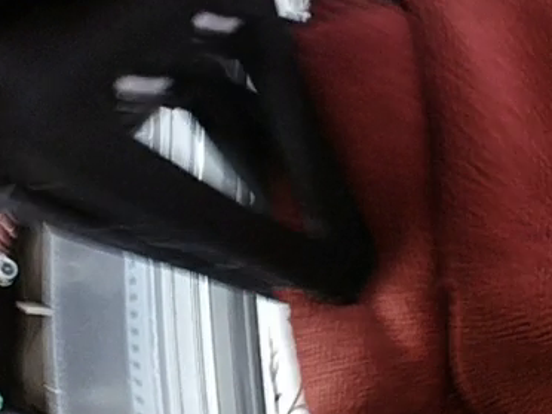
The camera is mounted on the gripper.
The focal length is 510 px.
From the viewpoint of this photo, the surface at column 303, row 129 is 10.2 centimetres away.
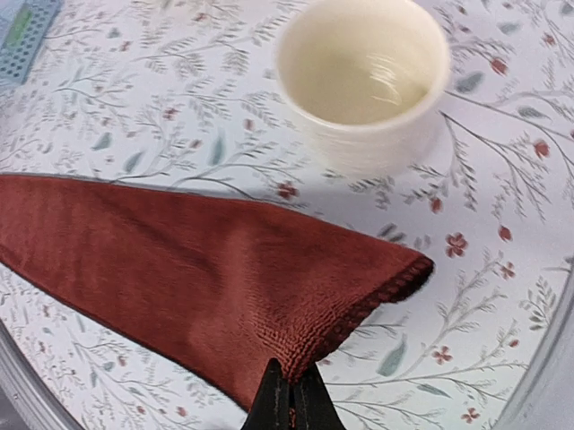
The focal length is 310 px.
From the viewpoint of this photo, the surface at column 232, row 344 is 21.1 centimetres away.
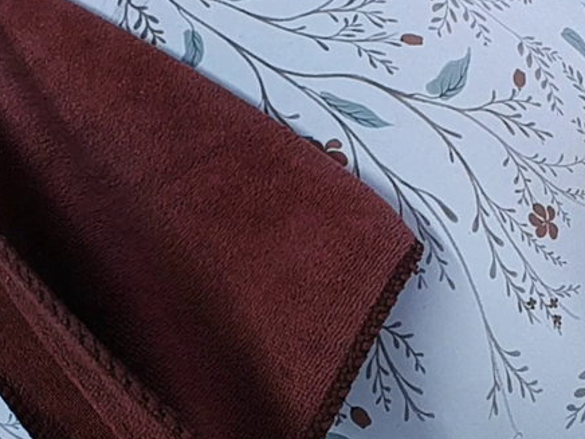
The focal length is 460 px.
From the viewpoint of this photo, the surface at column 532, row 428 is 14.2 centimetres away.
